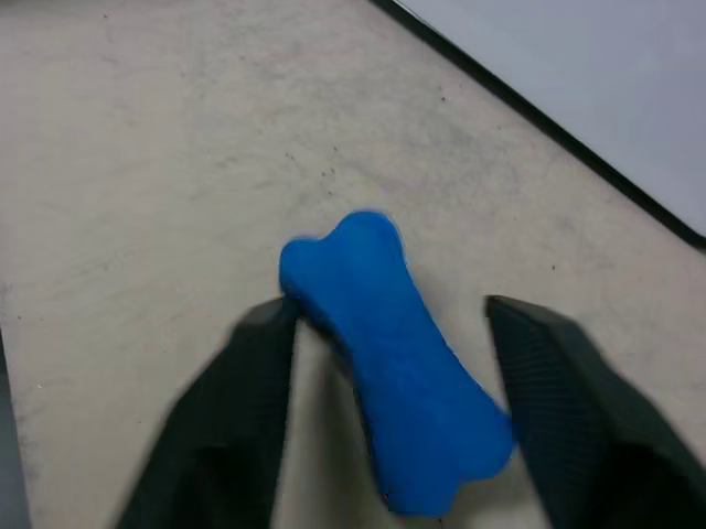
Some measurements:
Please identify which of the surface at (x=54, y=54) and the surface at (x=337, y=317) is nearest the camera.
The surface at (x=337, y=317)
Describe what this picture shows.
A blue, bone-shaped object lies on a pale, speckled surface between two dark gripper fingers, with the edge of a white, dark-rimmed object at the upper right.
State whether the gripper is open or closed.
It is open.
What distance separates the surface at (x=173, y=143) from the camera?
15.6 cm
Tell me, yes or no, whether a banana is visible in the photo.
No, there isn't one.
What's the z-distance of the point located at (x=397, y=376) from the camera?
10.0 cm
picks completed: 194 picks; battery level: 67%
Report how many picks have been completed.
194 picks have been completed.
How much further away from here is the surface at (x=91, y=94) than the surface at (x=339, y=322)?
5.8 cm
